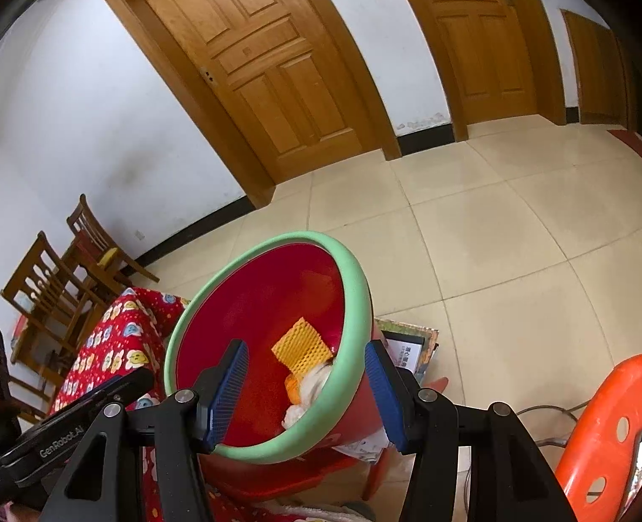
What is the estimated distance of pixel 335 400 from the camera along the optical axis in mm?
155

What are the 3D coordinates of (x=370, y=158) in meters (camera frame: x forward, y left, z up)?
(1.506, -0.311, 0.634)

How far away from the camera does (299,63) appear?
46.90 inches

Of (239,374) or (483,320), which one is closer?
(239,374)

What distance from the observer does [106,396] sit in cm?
9.9

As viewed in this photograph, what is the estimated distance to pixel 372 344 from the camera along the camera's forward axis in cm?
10.4

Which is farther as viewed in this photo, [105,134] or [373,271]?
[105,134]

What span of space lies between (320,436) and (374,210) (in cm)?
109.3

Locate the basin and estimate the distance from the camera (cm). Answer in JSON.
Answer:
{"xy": [273, 250], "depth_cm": 31.1}

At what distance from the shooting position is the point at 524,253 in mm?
682

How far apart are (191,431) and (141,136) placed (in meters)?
1.836

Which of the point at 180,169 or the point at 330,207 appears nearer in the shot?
the point at 330,207

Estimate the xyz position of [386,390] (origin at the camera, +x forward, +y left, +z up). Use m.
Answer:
(0.081, -0.023, -0.045)

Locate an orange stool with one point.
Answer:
(610, 432)

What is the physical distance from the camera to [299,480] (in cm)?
22.3

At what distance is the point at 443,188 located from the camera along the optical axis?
1.060 meters

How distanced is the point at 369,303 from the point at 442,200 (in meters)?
1.002

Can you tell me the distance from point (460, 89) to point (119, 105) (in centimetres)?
210.8

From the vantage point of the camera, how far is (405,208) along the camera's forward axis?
1.078 meters
